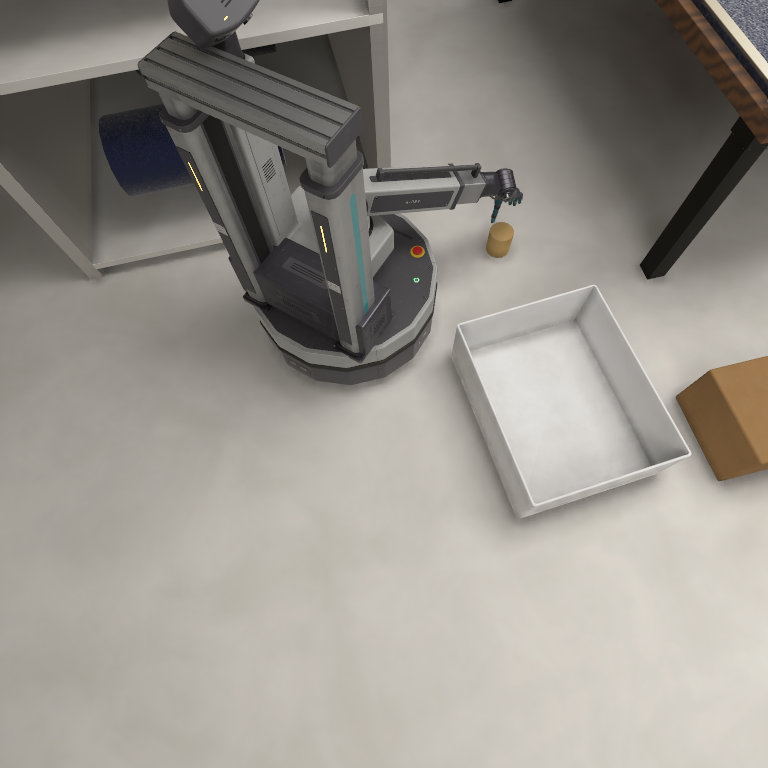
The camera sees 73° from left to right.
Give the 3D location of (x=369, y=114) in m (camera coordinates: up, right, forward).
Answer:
(0.912, -0.049, 1.742)

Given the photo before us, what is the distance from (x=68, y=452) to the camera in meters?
1.73

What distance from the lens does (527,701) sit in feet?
4.60

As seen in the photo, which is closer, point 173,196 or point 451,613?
point 451,613

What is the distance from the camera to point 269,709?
141.5 cm

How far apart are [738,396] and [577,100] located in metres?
1.55

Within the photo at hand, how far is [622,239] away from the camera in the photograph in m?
2.00

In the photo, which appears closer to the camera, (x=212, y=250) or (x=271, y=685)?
(x=271, y=685)

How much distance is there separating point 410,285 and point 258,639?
1156mm

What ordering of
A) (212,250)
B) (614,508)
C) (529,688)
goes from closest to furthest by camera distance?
(529,688) → (614,508) → (212,250)

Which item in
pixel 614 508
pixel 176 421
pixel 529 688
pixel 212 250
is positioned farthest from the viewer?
pixel 212 250

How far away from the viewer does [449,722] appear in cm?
138.9

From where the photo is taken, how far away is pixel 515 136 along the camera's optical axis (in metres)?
2.23

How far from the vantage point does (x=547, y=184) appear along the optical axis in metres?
2.12

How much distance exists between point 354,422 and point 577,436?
0.74m

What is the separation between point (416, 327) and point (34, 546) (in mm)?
1377

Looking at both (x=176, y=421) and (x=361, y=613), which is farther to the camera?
(x=176, y=421)

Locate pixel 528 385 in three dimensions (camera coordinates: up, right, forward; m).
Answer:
(-0.005, 0.495, 1.761)

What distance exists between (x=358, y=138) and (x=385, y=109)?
0.55 m

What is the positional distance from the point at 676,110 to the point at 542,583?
2105 mm

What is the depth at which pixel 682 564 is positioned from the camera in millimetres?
1527

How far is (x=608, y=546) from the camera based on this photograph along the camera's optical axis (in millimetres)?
1554

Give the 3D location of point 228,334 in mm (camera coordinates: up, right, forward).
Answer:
(182, -571, 1888)
